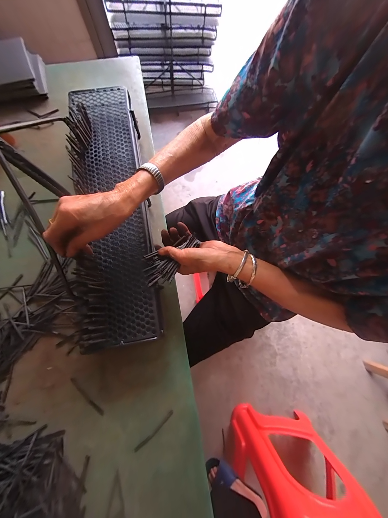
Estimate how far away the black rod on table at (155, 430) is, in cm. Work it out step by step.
Edges: (173, 411), (134, 452)
Actual size ≈ 11.1 cm
Apparent size = sqrt((173 - 134)^2 + (452 - 411)^2) = 57 px
Focal length ≈ 170 px
Depth = focal length * actual size / apparent size = 170 * 11.1 / 57 = 33.1 cm
